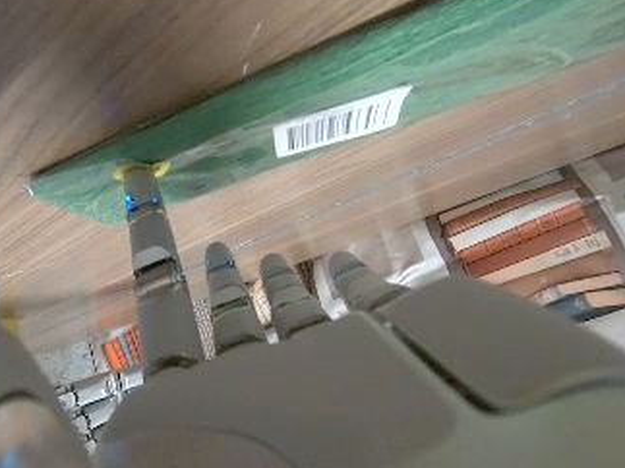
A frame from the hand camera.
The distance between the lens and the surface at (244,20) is 12 centimeters.
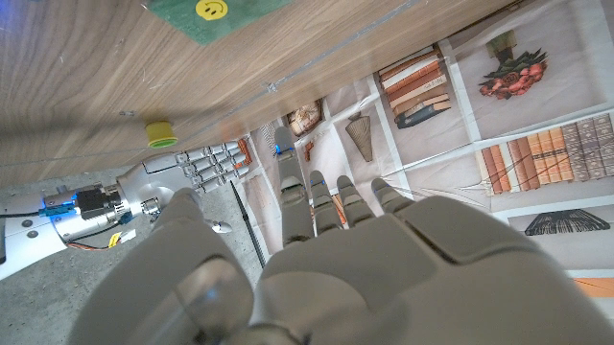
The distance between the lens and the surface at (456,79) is 47 centimeters.
